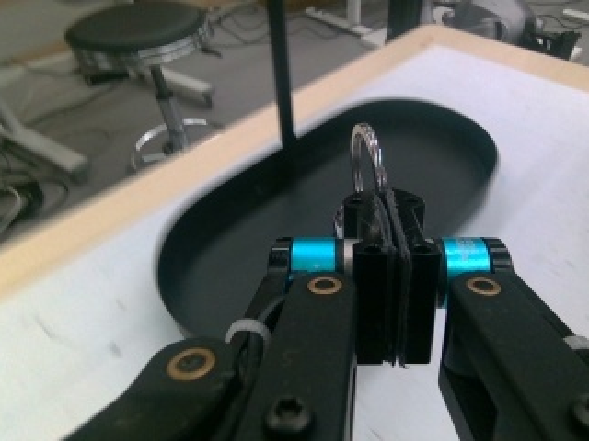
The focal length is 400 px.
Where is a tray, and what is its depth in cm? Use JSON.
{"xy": [230, 267], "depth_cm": 28.6}
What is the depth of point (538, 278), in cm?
27.9
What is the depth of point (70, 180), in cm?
131.5
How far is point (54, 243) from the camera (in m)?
0.319
